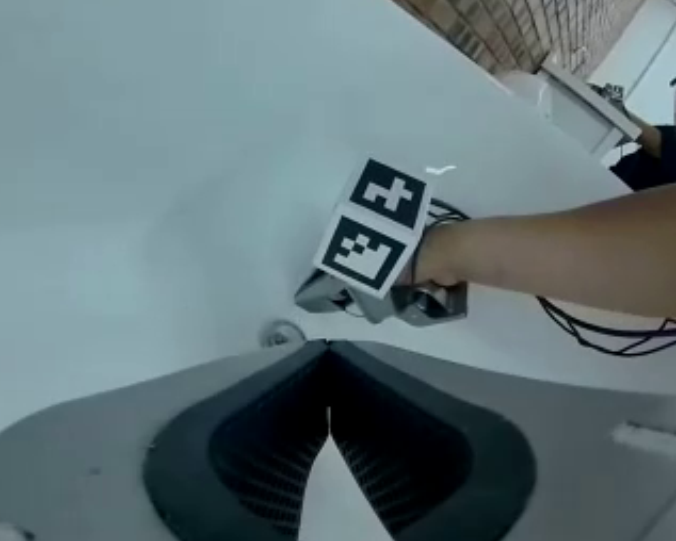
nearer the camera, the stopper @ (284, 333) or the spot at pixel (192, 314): The spot at pixel (192, 314)
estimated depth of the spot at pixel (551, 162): 39 centimetres
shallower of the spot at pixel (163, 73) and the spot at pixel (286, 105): The spot at pixel (163, 73)
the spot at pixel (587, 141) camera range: 108 centimetres
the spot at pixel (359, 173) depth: 23 centimetres
